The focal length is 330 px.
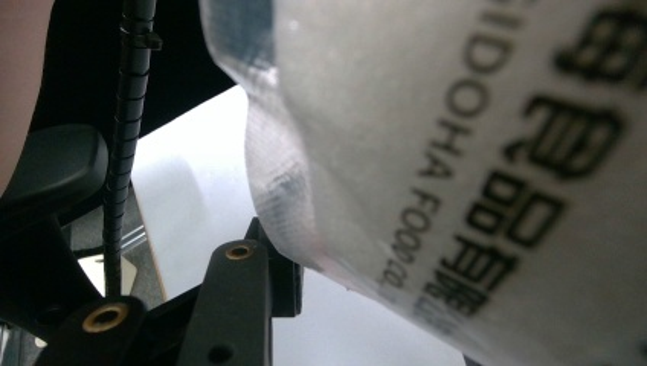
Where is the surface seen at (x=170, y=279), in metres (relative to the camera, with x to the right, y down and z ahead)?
(-0.116, 0.073, 0.252)

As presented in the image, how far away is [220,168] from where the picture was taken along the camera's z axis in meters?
0.317

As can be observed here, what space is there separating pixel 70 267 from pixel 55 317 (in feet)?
0.190

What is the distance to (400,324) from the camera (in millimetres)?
189

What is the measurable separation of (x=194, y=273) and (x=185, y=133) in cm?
18.1

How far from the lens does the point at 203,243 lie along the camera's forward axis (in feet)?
0.868

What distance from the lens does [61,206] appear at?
0.726 feet

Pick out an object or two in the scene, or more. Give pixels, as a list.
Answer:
- film (428, 153)

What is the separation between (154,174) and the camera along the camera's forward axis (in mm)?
338

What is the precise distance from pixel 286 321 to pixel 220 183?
147 mm

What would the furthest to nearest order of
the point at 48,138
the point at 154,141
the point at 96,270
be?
the point at 96,270, the point at 154,141, the point at 48,138

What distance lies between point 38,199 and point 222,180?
13.0 cm

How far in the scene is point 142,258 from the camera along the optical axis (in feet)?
4.014

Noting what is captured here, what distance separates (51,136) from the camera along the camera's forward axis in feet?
0.832

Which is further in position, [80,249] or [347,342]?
[80,249]

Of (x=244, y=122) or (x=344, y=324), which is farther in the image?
(x=244, y=122)

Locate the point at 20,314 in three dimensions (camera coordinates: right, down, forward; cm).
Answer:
(-26.0, 11.3, 28.5)

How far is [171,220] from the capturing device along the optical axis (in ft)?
0.954
